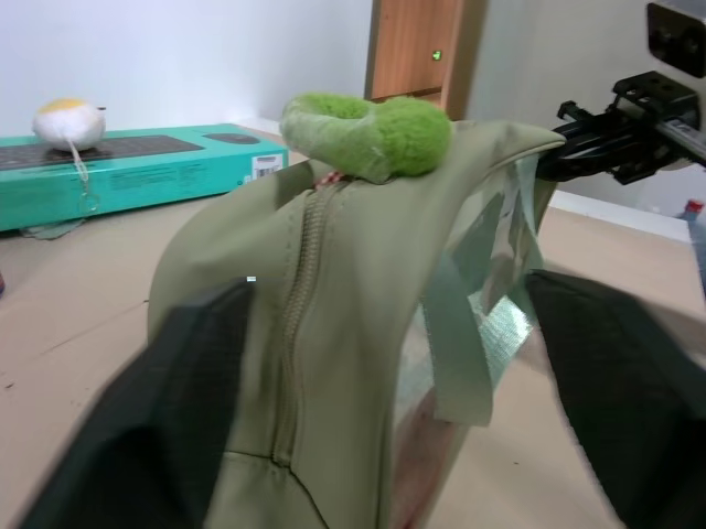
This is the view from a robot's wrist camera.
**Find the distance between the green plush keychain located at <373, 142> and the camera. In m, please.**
0.116m.

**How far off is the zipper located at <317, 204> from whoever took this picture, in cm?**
11.3cm.

